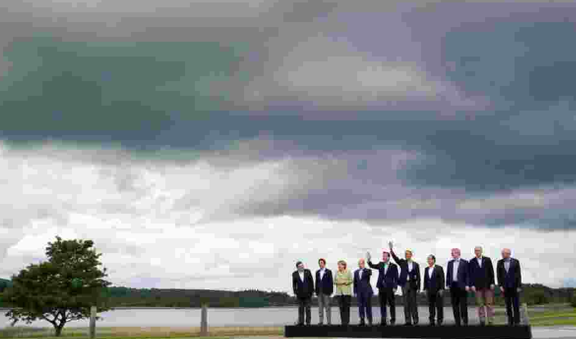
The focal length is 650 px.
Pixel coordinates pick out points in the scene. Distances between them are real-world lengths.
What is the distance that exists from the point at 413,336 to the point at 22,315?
29305 millimetres

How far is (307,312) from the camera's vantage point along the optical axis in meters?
23.5

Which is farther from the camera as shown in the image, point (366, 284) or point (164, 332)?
point (164, 332)

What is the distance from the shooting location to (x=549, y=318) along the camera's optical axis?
5108 cm

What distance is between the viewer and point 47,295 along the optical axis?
40.2m

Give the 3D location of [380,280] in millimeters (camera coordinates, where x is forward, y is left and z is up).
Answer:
(22086, -3176, -3794)

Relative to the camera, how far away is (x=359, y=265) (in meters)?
22.7

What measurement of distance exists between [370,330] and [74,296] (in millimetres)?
24810

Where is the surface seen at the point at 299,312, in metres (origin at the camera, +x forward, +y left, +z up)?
(23.93, -0.43, -5.32)

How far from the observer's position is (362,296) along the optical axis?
22494 millimetres

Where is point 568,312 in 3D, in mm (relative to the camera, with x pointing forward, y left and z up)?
(65458, -28419, -14548)

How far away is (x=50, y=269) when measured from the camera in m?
41.0

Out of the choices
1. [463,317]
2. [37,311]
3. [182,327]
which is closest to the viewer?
[463,317]

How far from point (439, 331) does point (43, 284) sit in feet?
94.5

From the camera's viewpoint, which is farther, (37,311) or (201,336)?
(37,311)

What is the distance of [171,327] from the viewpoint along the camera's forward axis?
1843 inches

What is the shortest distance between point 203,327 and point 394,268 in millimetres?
10745

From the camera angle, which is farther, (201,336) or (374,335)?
(201,336)

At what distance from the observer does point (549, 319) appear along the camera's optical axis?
163 feet

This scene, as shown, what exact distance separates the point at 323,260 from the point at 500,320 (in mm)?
31466

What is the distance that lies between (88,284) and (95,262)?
62.2 inches

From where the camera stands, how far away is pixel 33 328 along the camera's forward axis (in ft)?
168

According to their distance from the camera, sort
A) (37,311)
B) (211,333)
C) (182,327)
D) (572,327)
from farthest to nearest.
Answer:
(182,327), (37,311), (211,333), (572,327)
